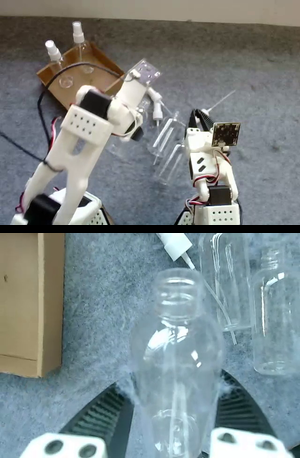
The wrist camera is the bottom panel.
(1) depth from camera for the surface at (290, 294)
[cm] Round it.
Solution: Approximately 21 cm
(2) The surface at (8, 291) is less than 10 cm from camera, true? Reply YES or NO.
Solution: NO
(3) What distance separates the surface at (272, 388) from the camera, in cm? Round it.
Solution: Approximately 23 cm
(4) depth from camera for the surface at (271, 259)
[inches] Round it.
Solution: Approximately 8 in
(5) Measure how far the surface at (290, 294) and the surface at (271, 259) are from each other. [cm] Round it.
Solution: Approximately 4 cm
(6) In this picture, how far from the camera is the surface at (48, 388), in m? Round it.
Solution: Approximately 0.26 m
